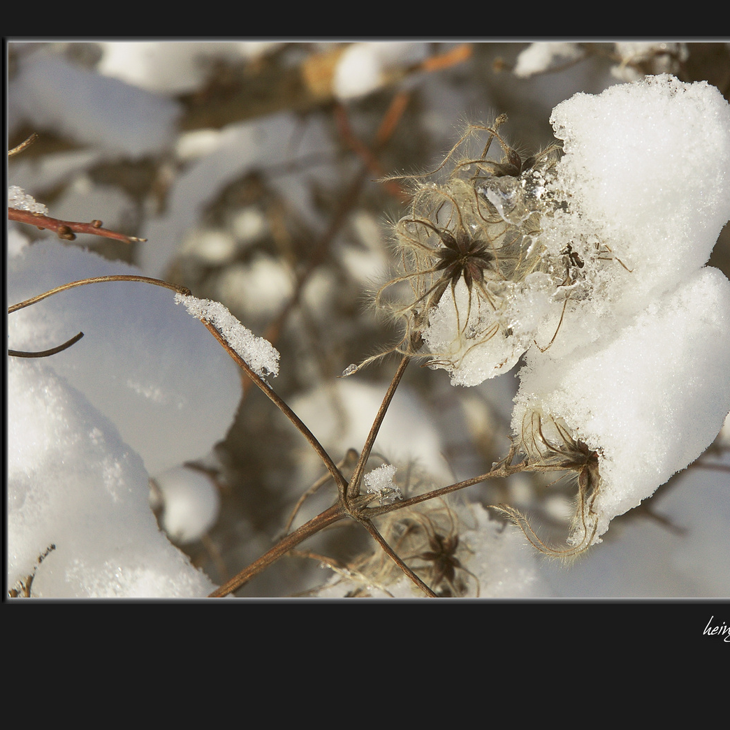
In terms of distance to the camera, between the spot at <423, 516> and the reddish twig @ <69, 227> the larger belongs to the spot at <423, 516>.
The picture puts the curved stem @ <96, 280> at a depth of 18 centimetres.
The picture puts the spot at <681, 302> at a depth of 17 centimetres.
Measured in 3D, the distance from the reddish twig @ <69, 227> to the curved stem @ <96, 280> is 1 centimetre.
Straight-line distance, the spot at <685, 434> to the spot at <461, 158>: 7 centimetres.
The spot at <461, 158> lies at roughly 18 centimetres from the camera.
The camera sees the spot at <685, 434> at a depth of 17 centimetres.
